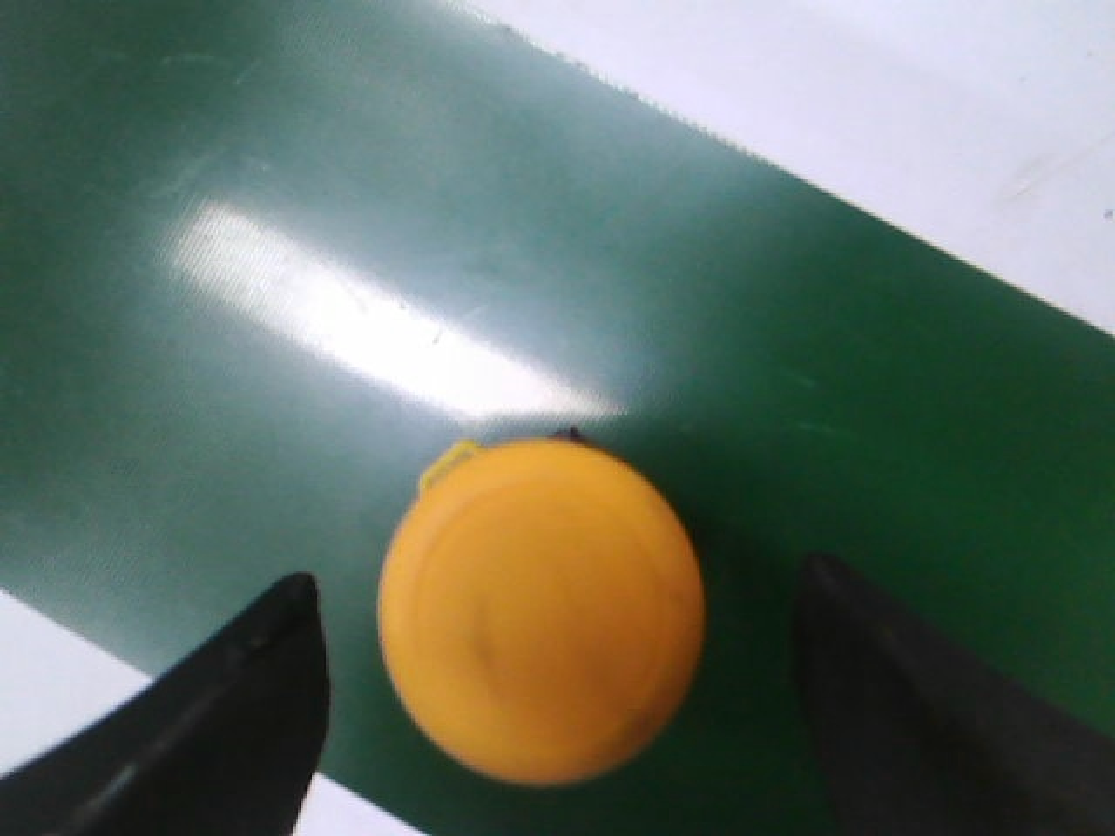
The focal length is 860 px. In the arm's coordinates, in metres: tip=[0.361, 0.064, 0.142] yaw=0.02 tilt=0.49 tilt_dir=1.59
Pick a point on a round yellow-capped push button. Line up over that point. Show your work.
Round yellow-capped push button: at (542, 606)
Where the gripper would land: (574, 632)
Gap right in the picture ≈ -0.004 m
Gap up in the picture ≈ 0.004 m
Picture right, in the arm's axes = (cos(yaw), sin(yaw)) = (cos(0.02), sin(0.02)) = (1.000, 0.020)
Picture up, in the arm's axes = (-sin(yaw), cos(yaw)) = (-0.020, 1.000)
Move = gap right × picture right + gap up × picture up = -0.004 × (1.000, 0.020) + 0.004 × (-0.020, 1.000) = (-0.004, 0.004) m
Goal = tip + move = (0.361, 0.064) + (-0.004, 0.004) = (0.357, 0.068) m
Distance to move = √((-0.004)² + 0.004²) = 0.006 m
Lined up before moving (within 0.02 m)? 0.006 < 0.02, so yes
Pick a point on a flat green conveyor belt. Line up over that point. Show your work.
Flat green conveyor belt: at (819, 382)
Where the gripper would land: (574, 632)
Gap right in the picture ≈ 0.051 m
Gap up in the picture ≈ 0.041 m
Picture right, in the arm's axes = (cos(yaw), sin(yaw)) = (cos(0.02), sin(0.02)) = (1.000, 0.020)
Picture up, in the arm's axes = (-sin(yaw), cos(yaw)) = (-0.020, 1.000)
Move = gap right × picture right + gap up × picture up = 0.051 × (1.000, 0.020) + 0.041 × (-0.020, 1.000) = (0.050, 0.042) m
Goal = tip + move = (0.361, 0.064) + (0.050, 0.042) = (0.411, 0.106) m
Distance to move = √(0.050² + 0.042²) = 0.065 m
Lined up before moving (within 0.02 m)? 0.065 ≥ 0.02, so no
